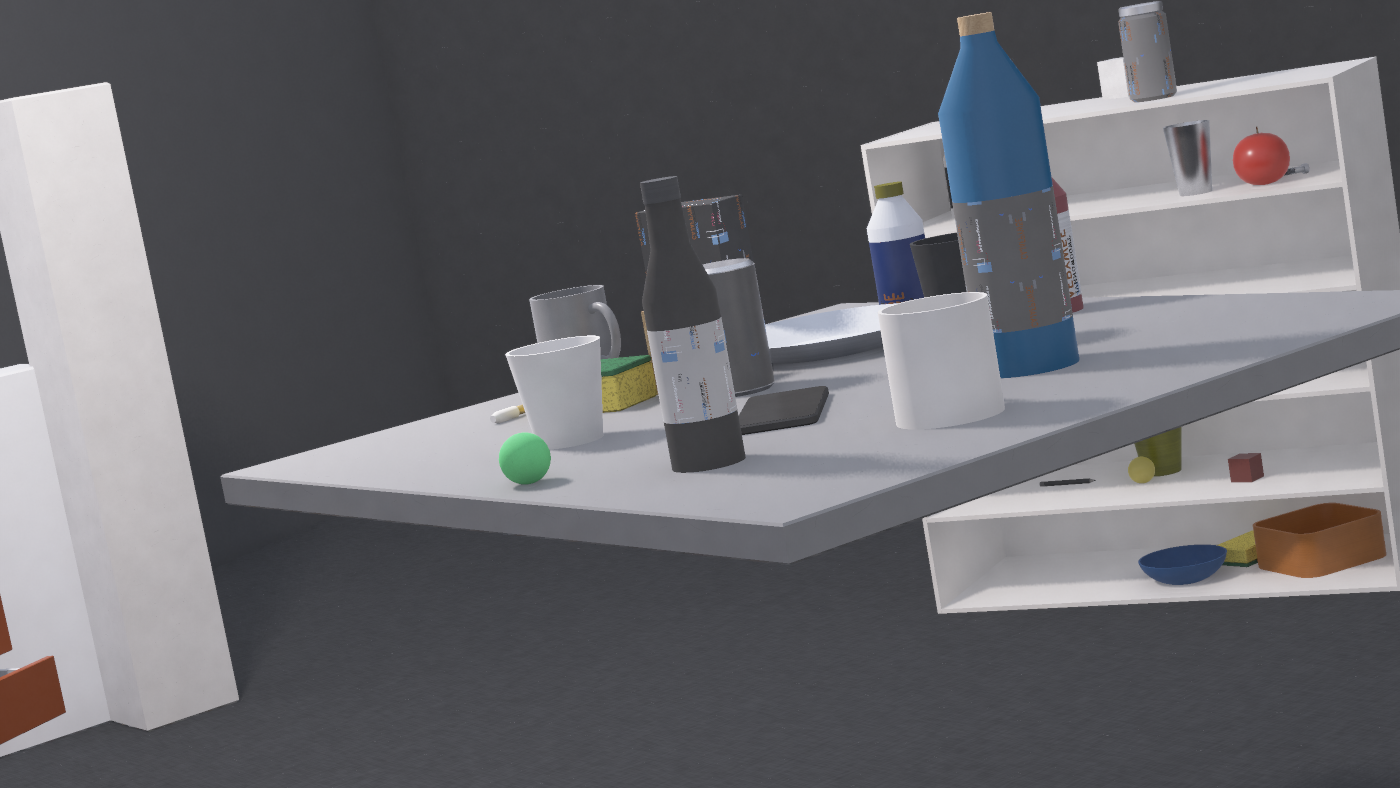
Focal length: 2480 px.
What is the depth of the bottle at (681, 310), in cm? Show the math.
Physical size: about 23.3 cm
Edge pixels: (658, 178), (709, 469)
Apparent size = sqrt((709 - 658)^2 + (469 - 178)^2) = 295 px
Distance = focal length * physical size / apparent size = 2480 * 23.3 / 295 = 195.9 cm
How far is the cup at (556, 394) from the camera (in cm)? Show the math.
Physical size: about 7.1 cm
Edge pixels: (522, 401), (601, 385)
Apparent size = sqrt((601 - 522)^2 + (401 - 385)^2) = 81 px
Distance = focal length * physical size / apparent size = 2480 * 7.1 / 81 = 217.4 cm
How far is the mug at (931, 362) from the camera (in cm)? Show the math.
Physical size: about 8.7 cm
Edge pixels: (887, 370), (995, 352)
Apparent size = sqrt((995 - 887)^2 + (370 - 352)^2) = 109 px
Distance = focal length * physical size / apparent size = 2480 * 8.7 / 109 = 197.9 cm
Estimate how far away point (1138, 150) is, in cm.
402.2
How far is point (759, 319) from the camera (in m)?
2.314
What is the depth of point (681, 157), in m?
5.945
